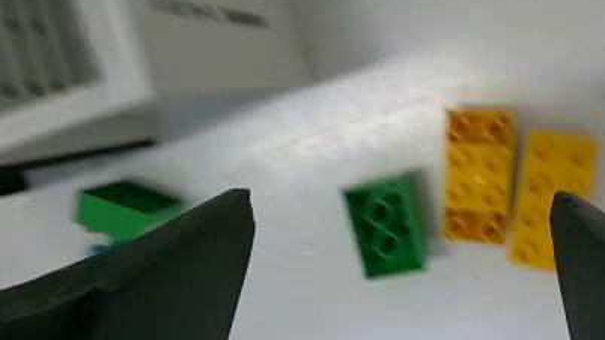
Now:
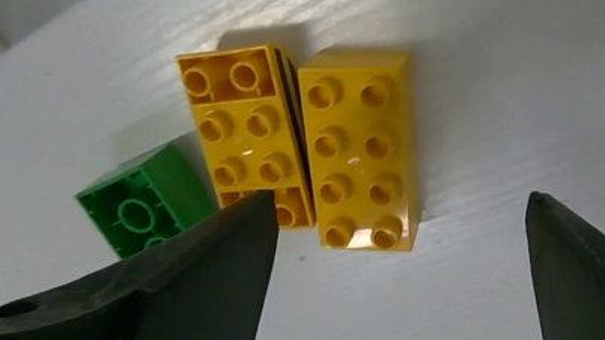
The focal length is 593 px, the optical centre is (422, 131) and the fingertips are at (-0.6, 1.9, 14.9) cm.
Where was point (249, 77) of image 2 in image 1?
[495, 130]
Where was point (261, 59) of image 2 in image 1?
[505, 121]
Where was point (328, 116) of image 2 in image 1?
[541, 166]
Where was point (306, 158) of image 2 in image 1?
[515, 193]
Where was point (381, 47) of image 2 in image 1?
[580, 130]
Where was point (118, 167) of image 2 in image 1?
[379, 175]
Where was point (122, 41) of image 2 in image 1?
[401, 92]
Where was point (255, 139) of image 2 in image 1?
[485, 172]
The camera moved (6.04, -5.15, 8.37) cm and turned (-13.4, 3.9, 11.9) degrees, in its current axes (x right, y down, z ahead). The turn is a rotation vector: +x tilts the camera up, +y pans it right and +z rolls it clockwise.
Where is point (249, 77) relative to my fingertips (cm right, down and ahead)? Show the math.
In image 1: (495, 130)
Lens distortion: small
Corrected for the turn = (495, 130) rotated by (13.4, -3.9, -11.9) degrees = (440, -21)
Parallax in x = 440 - 249 = 191 px
Pixels from centre = 440 - 422 = 18 px
Depth = (focal length · move right - pixels from centre · move ahead) / parallax = (593 · 6.04 - 18 · 8.37) / 191 = (3581.72 - 150.66) / 191 = 3431.06 / 191 = 18.0 cm
Right of the camera = (x - centre x) · depth / focal length = (249 - 422) · 18.0 / 593 = -5.3 cm
Down from the camera = (y - centre y) · depth / focal length = (77 - 131) · 18.0 / 593 = -1.6 cm
From the fingertips = (right, down, depth) - fingertips = (-5.3, -1.6, 18.0) - (-0.6, 1.9, 14.9) = (-4.7, -3.5, 3.1) cm
Between the fingers? no
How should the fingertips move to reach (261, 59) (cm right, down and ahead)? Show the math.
In image 1: (505, 121)
Lens distortion: small
Corrected for the turn = (505, 121) rotated by (13.4, -3.9, -11.9) degrees = (448, -33)
Parallax in x = 448 - 261 = 187 px
Pixels from centre = 448 - 422 = 26 px
Depth = (focal length · move right - pixels from centre · move ahead) / parallax = (593 · 6.04 - 26 · 8.37) / 187 = (3581.72 - 217.62) / 187 = 3364.1 / 187 = 18.0 cm
Right of the camera = (x - centre x) · depth / focal length = (261 - 422) · 18.0 / 593 = -4.9 cm
Down from the camera = (y - centre y) · depth / focal length = (59 - 131) · 18.0 / 593 = -2.2 cm
From the fingertips = (right, down, depth) - fingertips = (-4.9, -2.2, 18.0) - (-0.6, 1.9, 14.9) = (-4.3, -4.1, 3.1) cm
Between the fingers? no
